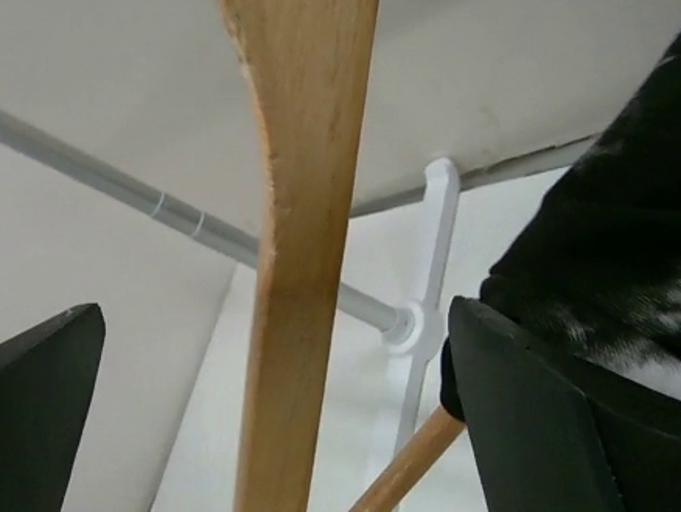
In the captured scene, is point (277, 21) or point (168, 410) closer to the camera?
point (277, 21)

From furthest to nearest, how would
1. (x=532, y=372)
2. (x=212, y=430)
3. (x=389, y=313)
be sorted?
(x=212, y=430) > (x=389, y=313) > (x=532, y=372)

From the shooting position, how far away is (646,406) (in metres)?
0.08

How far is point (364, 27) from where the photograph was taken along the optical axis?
0.472 ft

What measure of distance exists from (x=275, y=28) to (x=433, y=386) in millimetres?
466

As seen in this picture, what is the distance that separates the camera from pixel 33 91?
30.89 inches

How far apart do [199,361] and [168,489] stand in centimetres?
20.8

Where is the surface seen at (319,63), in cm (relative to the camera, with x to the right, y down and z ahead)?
(-0.5, -4.5, 14.2)

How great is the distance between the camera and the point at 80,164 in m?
0.41

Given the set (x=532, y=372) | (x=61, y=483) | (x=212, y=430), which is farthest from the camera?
(x=212, y=430)

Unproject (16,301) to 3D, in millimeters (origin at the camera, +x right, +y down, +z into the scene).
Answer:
(-484, 68, 884)

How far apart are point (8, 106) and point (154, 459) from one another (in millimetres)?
592

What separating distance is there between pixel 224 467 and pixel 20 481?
2.459ft

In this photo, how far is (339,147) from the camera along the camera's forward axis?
151mm

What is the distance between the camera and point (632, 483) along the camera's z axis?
7.3 centimetres

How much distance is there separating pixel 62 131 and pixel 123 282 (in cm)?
25.3

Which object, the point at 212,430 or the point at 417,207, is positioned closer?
the point at 417,207

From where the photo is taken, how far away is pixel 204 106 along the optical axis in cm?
70.0

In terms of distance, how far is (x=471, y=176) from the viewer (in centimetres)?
64.6

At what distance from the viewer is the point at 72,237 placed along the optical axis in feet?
3.05

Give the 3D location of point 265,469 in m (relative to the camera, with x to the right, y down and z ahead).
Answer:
(-0.023, 0.063, 0.183)

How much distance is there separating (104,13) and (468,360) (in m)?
0.59

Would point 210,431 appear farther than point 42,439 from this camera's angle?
Yes
